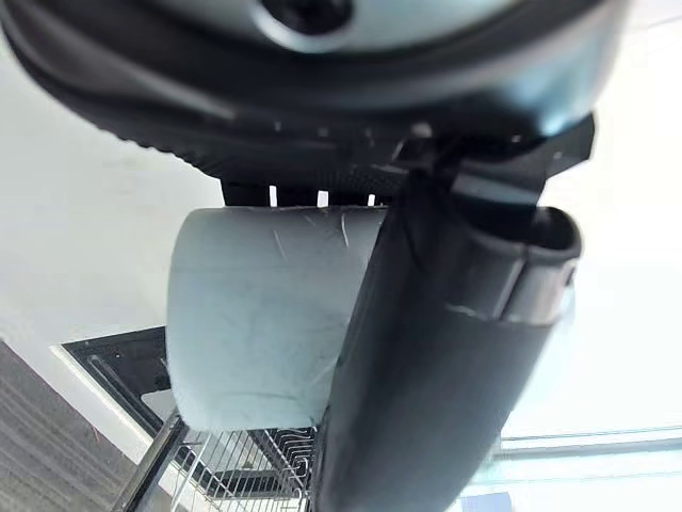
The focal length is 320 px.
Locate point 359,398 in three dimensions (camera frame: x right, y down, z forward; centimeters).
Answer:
(0.1, 2.5, 6.3)

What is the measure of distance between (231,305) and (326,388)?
33mm

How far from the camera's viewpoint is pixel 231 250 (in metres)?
0.087

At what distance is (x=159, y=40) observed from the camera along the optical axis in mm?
39

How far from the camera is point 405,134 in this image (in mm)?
50

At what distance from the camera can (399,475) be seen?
0.064 metres

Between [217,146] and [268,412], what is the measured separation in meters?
0.068

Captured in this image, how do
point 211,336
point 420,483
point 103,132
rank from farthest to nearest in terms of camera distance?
1. point 103,132
2. point 211,336
3. point 420,483

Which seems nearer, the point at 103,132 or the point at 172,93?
the point at 172,93

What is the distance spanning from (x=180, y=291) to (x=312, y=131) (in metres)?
0.059

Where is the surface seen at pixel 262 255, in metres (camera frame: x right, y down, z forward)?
(-0.025, -0.004, 0.087)

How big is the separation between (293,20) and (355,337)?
5.2 centimetres

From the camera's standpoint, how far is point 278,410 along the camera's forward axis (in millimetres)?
88

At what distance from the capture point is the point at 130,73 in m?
0.041

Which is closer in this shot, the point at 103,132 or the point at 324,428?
the point at 324,428

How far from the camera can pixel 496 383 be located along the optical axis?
0.053 metres

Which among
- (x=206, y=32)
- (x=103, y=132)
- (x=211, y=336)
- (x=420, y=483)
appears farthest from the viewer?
(x=103, y=132)

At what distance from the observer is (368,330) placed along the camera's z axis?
0.061m

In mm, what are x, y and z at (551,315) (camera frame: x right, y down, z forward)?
(30, 7, 50)

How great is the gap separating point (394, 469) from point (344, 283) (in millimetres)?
43

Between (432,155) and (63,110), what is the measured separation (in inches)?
23.04

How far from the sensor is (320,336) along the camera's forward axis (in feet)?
0.277

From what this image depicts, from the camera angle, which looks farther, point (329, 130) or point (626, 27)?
point (626, 27)
